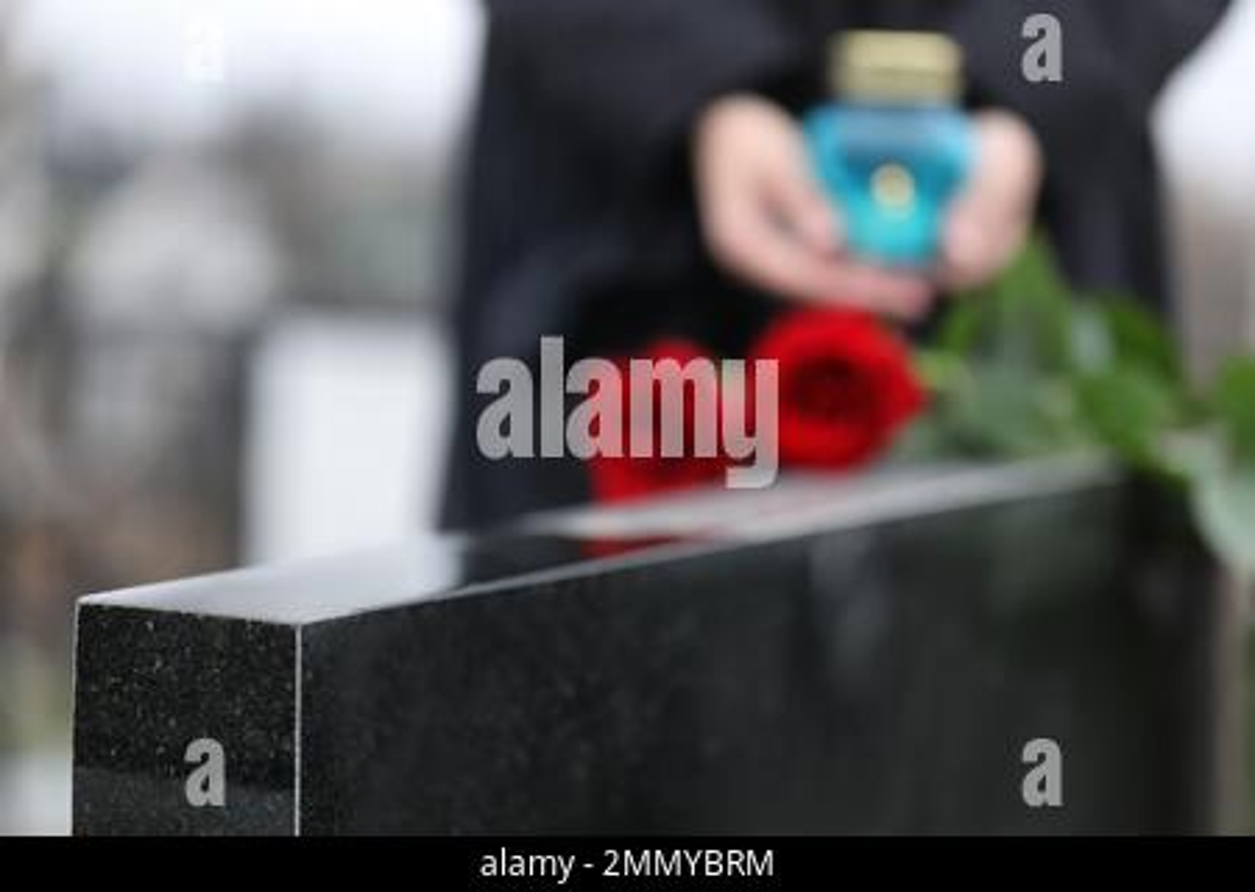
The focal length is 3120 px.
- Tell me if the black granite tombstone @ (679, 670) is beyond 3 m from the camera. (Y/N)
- N
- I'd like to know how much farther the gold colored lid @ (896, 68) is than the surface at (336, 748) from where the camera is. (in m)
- 0.44 m
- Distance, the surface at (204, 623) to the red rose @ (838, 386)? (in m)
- 0.50 m
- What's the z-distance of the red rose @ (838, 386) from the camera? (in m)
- 1.36 m
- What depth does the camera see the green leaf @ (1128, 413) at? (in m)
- 1.43 m
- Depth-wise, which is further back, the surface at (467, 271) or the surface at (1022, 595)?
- The surface at (467, 271)
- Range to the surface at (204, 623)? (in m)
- 0.92 m
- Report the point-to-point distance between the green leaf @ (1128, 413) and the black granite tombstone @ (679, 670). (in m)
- 0.44 m
